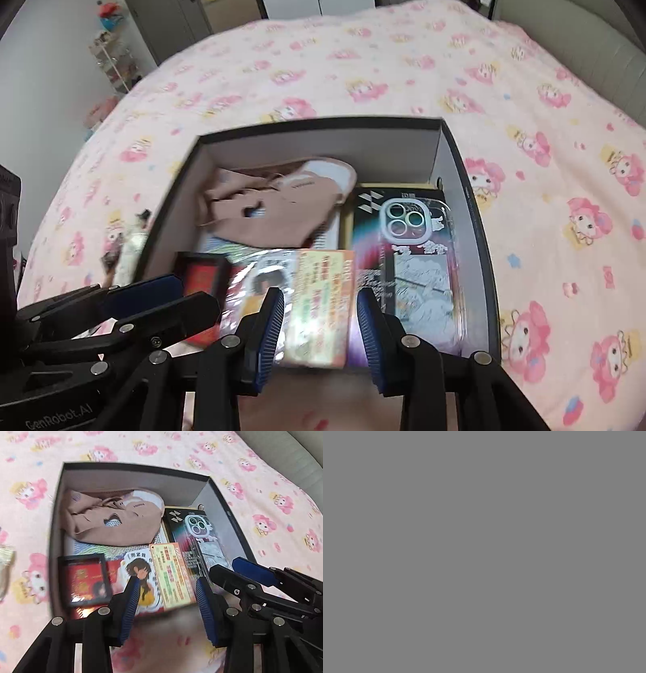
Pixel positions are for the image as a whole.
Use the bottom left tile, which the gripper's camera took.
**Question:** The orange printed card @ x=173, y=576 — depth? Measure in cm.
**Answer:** 25.0 centimetres

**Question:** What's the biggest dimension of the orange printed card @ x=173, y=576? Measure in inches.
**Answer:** 4.1 inches

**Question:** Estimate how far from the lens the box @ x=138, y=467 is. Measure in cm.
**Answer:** 25.6 centimetres

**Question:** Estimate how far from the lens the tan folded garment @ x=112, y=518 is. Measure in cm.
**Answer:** 25.3 centimetres

